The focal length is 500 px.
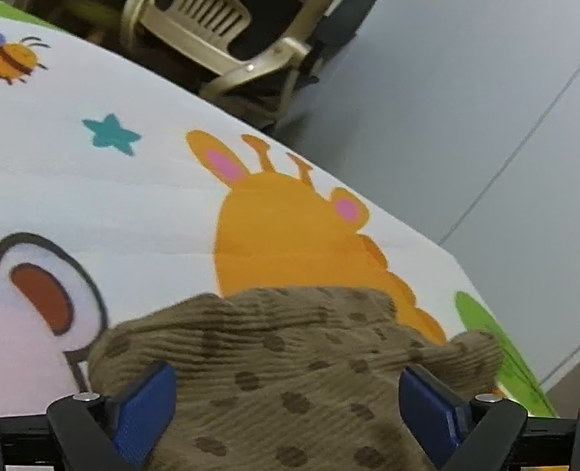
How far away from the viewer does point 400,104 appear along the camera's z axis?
1.263 m

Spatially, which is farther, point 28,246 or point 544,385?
point 544,385

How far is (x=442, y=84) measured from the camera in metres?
1.151

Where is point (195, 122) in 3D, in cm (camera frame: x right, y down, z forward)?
(-8.1, -9.7, 42.1)

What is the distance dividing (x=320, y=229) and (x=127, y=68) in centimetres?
22.9

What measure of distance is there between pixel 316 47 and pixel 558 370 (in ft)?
2.724

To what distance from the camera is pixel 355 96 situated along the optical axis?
4.710ft

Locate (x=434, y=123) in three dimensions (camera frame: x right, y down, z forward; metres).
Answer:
(0.341, -0.267, 1.145)

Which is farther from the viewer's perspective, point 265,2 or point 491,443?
point 265,2

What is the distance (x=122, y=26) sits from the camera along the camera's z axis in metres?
1.098

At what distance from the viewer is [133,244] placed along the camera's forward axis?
0.269 metres

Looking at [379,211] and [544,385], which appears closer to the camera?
[379,211]

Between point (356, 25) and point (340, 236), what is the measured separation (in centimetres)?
76.9

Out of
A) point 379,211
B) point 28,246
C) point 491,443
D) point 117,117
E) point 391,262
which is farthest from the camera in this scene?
point 379,211

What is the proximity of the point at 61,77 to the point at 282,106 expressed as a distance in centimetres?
90.8

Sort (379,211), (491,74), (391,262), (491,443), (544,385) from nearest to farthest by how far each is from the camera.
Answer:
1. (491,443)
2. (391,262)
3. (379,211)
4. (544,385)
5. (491,74)

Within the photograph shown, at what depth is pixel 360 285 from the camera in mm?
379

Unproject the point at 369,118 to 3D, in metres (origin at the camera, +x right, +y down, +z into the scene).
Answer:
(0.218, -0.325, 1.360)

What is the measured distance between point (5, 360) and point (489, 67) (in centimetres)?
112.1

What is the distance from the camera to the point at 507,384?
38.9cm

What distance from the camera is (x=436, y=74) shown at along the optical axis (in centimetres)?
117.7

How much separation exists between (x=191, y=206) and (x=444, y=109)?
0.944 meters

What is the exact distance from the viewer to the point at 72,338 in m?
0.198
